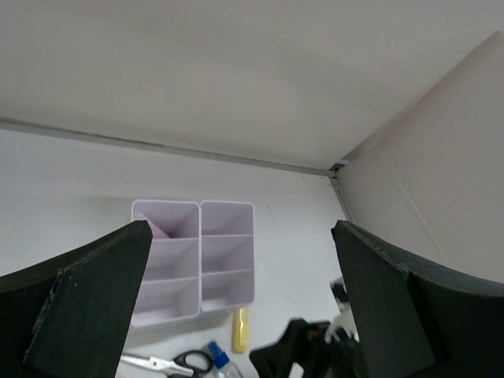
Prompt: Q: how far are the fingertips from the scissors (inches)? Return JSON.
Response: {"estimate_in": 15.3}

